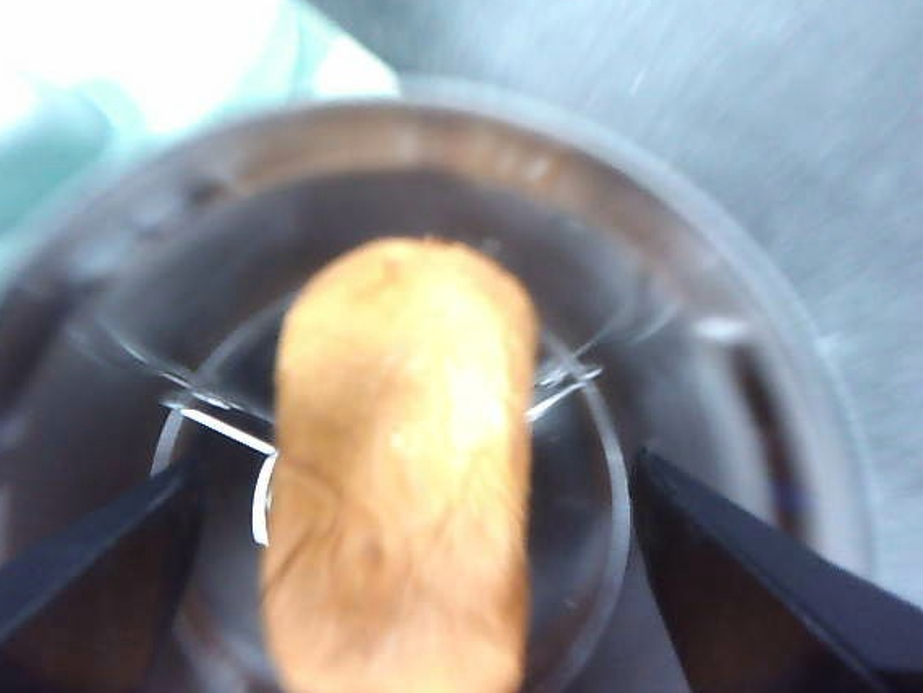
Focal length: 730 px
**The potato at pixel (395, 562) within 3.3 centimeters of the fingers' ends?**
Yes.

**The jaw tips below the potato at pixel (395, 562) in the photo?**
No.

